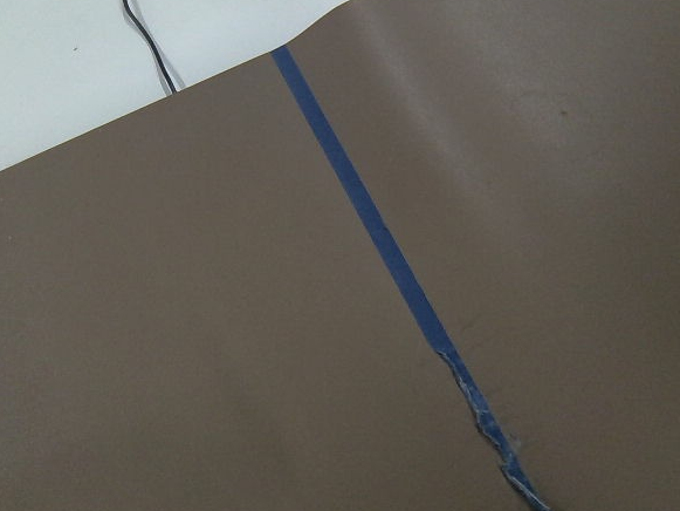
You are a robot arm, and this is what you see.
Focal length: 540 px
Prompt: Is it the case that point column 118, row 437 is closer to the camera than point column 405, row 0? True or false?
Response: true

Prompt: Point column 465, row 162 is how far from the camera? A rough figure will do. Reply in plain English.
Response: I'd estimate 297 millimetres.

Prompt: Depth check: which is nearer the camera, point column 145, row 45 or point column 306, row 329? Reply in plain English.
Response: Should be point column 306, row 329.

